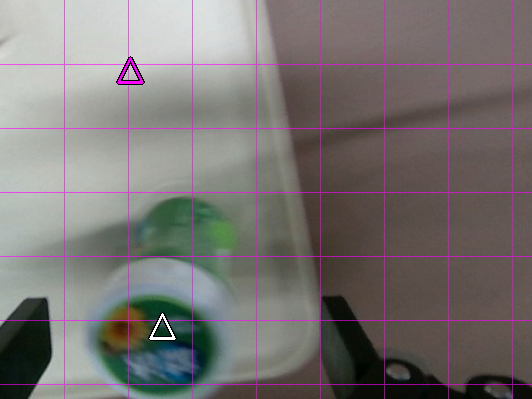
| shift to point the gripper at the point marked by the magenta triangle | left: 34 mm, up: 79 mm |
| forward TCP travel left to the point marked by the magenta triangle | 79 mm |
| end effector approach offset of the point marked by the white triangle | 7 mm |
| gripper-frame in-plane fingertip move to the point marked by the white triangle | left: 10 mm, down: 13 mm |
